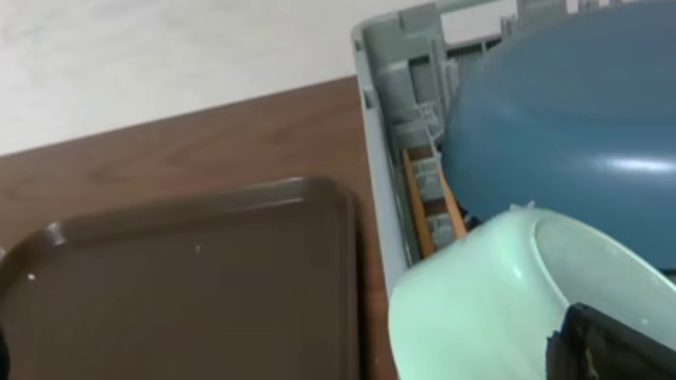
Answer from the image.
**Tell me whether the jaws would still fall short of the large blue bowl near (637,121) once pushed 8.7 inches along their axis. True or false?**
False.

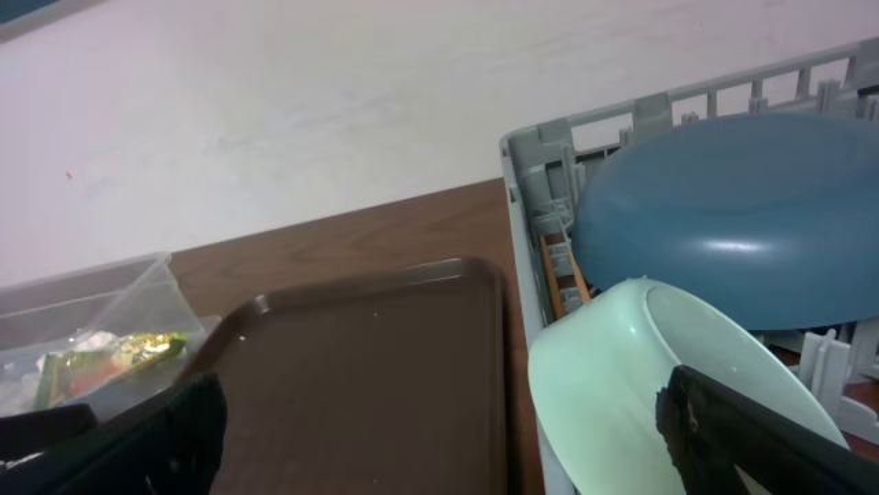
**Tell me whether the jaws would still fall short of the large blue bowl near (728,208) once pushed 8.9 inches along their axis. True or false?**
False.

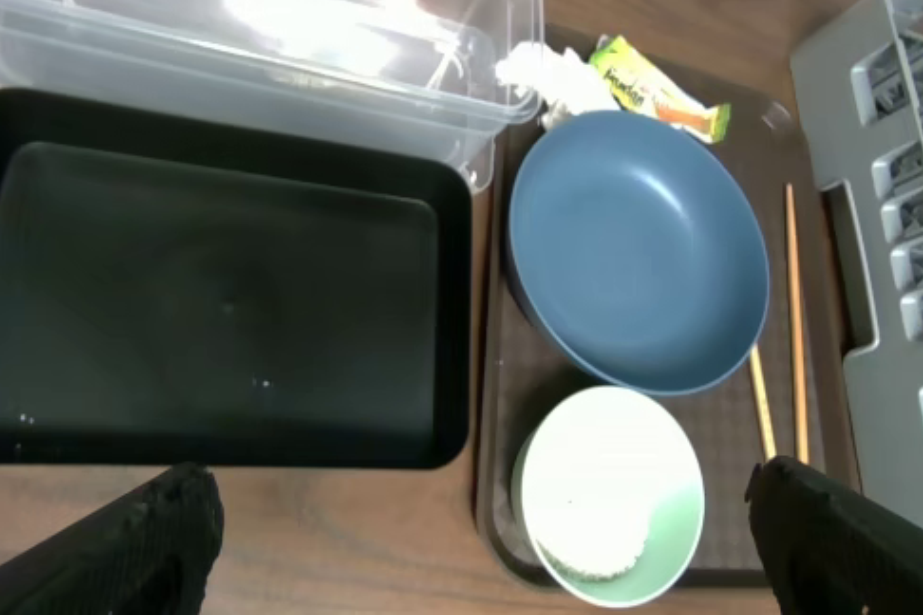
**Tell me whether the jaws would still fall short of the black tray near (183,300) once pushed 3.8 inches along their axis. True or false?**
True.

